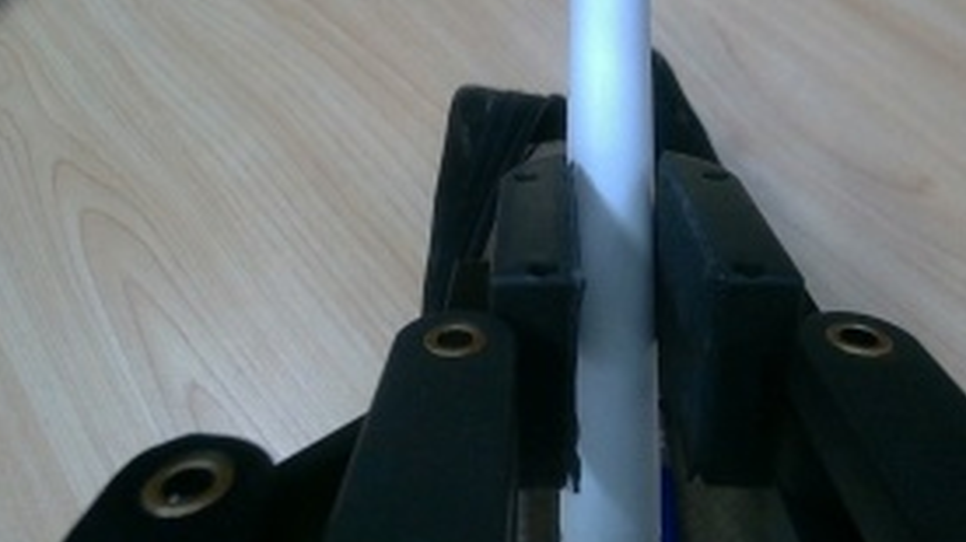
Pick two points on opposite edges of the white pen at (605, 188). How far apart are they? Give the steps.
Actual span ≈ 1.1 cm
Edge pixels: (572, 188), (652, 188)
Apparent span = 652 - 572 = 80 px
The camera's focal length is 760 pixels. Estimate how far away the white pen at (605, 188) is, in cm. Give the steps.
Distance = focal length * actual span / apparent span = 760 * 1.1 / 80 = 10.5 cm
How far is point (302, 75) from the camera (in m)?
0.303
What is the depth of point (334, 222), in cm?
27.2
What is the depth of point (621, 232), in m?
0.097
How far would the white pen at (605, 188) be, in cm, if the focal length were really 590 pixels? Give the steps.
Distance = focal length * actual span / apparent span = 590 * 1.1 / 80 = 8.1 cm
